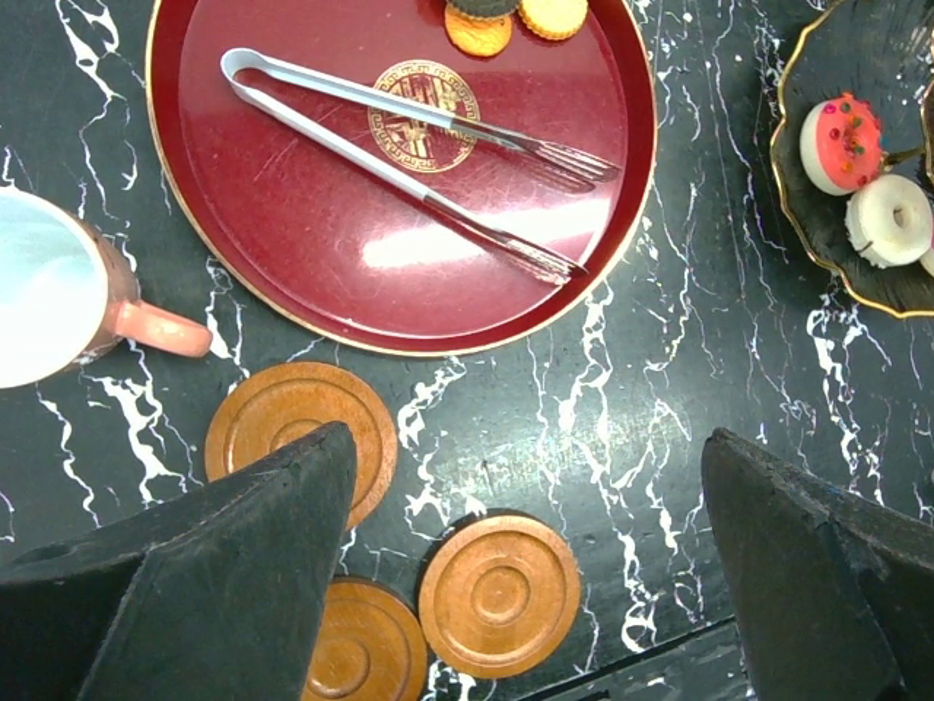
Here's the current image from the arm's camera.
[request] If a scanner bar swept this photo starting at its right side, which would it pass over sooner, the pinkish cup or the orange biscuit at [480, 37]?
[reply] The orange biscuit
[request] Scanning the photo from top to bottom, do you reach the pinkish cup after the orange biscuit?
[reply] Yes
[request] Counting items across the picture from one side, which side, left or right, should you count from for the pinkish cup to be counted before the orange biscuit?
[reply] Left
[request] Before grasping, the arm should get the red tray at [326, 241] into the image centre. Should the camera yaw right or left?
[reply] Left
